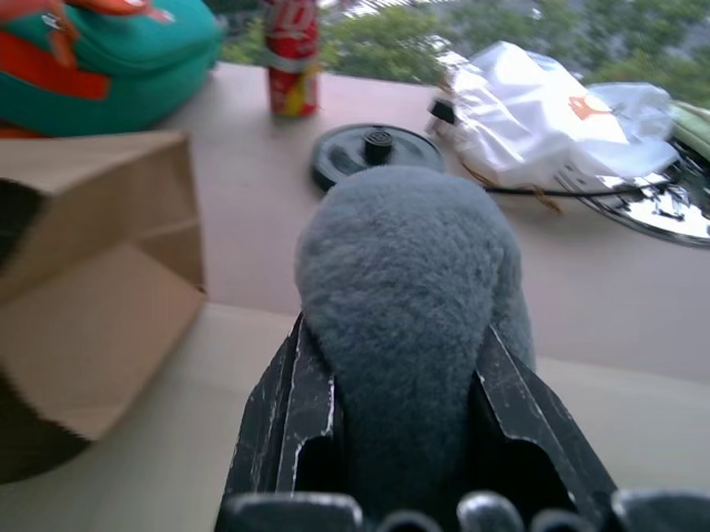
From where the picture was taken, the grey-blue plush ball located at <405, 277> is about 7 cm away.
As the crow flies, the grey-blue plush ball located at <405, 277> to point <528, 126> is 37 cm.
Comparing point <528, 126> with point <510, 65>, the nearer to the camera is point <528, 126>.
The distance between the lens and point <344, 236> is 7 cm.
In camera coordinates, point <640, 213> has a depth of 37 cm.
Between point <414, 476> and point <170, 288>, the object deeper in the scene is point <170, 288>.
